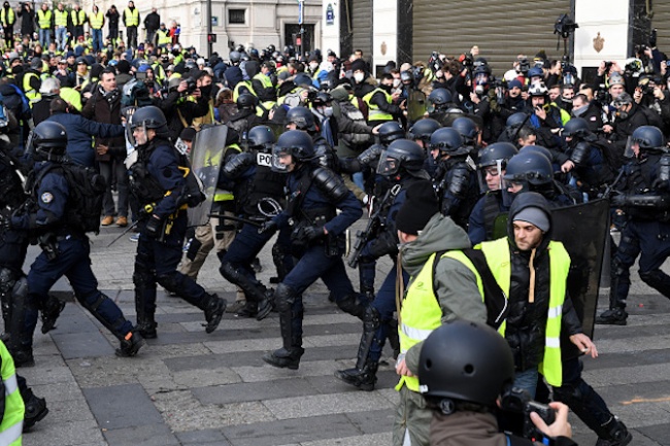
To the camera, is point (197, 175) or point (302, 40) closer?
point (197, 175)

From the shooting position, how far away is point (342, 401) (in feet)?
23.1

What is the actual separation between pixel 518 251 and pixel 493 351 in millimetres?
2112

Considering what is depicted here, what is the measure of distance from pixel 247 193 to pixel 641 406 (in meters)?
3.87

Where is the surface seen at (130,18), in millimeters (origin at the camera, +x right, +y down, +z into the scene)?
(-7121, -7139, 36781)

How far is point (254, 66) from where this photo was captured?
69.1 feet

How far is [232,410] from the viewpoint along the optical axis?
6824mm

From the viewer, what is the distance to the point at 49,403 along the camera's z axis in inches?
272

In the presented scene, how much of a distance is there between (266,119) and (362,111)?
3.54 meters

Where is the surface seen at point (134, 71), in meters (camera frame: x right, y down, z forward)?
(-3.61, -2.73, 19.02)

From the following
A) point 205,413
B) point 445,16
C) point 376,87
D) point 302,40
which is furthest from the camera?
point 302,40

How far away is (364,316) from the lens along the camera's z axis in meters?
7.27

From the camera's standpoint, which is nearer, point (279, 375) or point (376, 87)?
point (279, 375)

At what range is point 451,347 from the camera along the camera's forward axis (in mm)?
3021

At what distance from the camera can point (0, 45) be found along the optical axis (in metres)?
36.7

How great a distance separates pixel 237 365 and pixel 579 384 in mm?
2928

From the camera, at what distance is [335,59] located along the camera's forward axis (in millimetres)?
22531

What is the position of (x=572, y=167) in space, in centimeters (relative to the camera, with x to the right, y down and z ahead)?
(234, -55, 1041)

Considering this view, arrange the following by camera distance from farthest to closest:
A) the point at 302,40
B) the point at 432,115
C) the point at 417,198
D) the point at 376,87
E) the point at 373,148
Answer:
the point at 302,40 > the point at 376,87 > the point at 432,115 > the point at 373,148 > the point at 417,198

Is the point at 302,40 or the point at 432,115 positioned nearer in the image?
the point at 432,115

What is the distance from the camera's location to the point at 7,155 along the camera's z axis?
8031mm

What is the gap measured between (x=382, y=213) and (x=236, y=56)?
17524mm

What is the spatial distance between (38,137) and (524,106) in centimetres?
804
